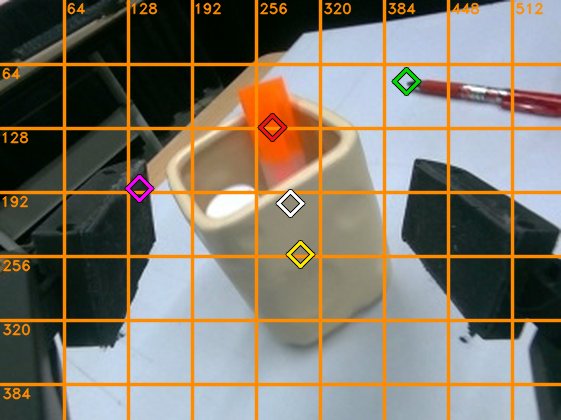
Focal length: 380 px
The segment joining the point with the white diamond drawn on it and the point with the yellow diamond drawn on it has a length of 2.7 cm.
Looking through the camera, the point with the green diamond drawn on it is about 38.6 cm away.
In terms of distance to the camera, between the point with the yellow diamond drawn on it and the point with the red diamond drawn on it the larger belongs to the point with the red diamond drawn on it.
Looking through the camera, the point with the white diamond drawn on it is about 15.1 cm away.
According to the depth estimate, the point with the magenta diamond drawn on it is 10.2 cm from the camera.
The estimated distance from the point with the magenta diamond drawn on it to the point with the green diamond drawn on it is 34.9 cm.
